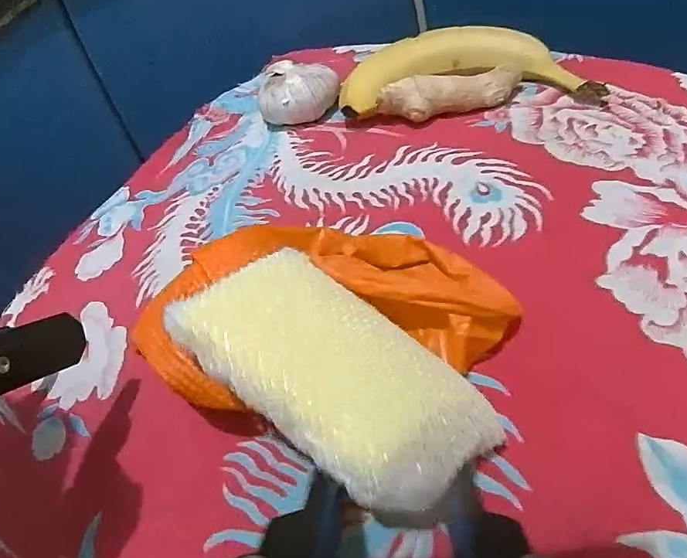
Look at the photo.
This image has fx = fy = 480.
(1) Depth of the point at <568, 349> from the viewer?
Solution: Roughly 14.2 cm.
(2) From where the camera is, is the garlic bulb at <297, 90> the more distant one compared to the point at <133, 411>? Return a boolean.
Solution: True
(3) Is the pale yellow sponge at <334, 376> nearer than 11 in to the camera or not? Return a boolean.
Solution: True
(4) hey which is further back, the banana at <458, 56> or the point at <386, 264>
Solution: My answer is the banana at <458, 56>.
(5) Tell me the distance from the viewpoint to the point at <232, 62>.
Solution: It's 50.0 cm away.
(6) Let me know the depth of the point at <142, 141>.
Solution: That's 56.9 cm.
